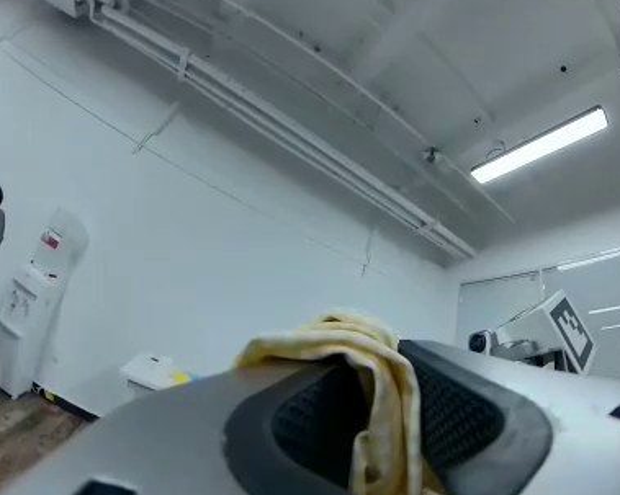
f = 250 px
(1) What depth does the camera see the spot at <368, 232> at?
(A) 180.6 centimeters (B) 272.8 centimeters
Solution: B
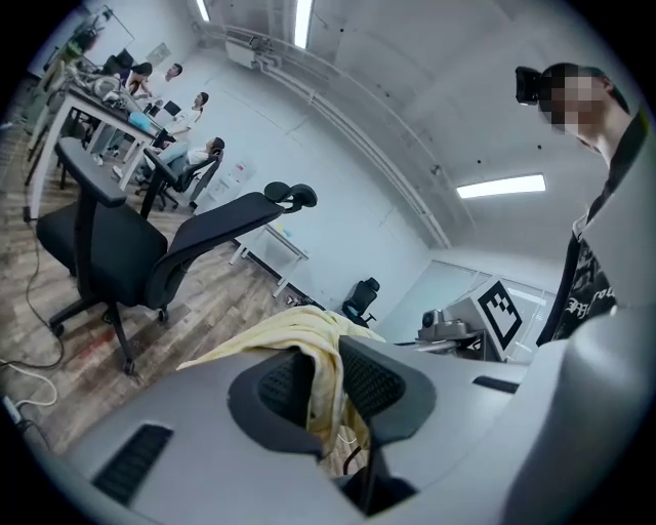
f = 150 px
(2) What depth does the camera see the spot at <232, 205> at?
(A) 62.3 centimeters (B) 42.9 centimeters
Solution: A
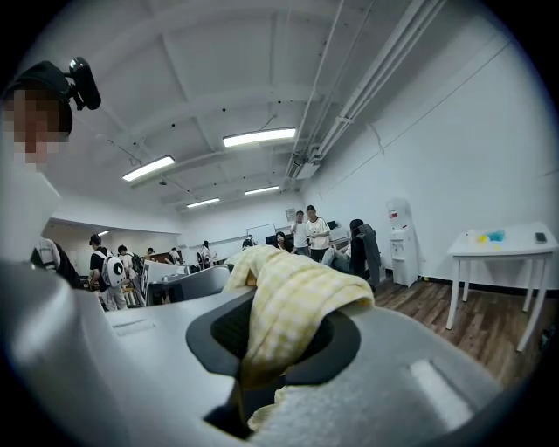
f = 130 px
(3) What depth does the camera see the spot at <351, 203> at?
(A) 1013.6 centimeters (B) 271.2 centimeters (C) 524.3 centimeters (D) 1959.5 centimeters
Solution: B
